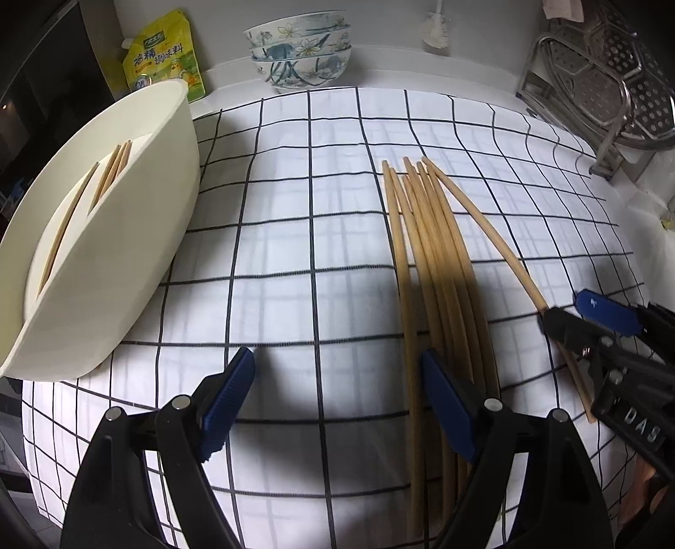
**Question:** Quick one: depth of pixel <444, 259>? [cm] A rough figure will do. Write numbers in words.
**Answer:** fourteen centimetres

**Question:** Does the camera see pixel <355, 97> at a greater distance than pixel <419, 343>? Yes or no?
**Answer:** yes

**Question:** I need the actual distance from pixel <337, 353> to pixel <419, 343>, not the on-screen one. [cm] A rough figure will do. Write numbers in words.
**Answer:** four centimetres

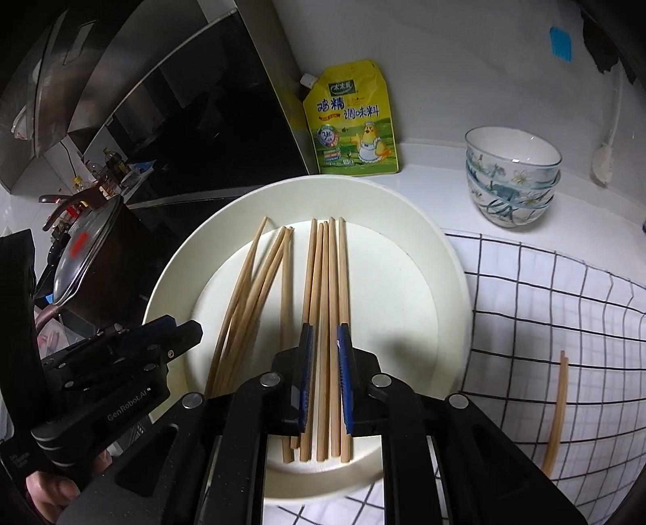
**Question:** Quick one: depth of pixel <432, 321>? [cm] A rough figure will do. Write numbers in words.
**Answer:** nineteen centimetres

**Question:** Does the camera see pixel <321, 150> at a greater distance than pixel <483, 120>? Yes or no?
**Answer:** yes

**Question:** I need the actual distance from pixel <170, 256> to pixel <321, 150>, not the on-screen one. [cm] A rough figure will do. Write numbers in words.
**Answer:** twenty-eight centimetres

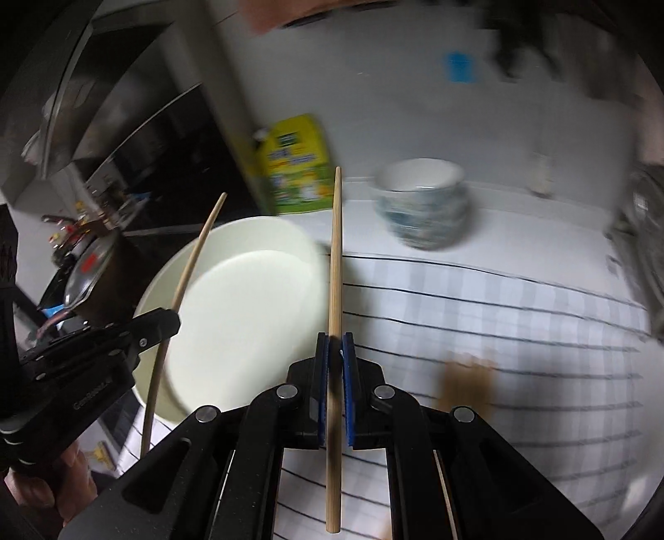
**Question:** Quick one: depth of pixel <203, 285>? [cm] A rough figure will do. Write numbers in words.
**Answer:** thirty-seven centimetres

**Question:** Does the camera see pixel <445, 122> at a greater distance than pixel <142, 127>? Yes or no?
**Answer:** no

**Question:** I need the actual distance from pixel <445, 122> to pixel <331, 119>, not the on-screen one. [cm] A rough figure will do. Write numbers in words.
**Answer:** eighteen centimetres

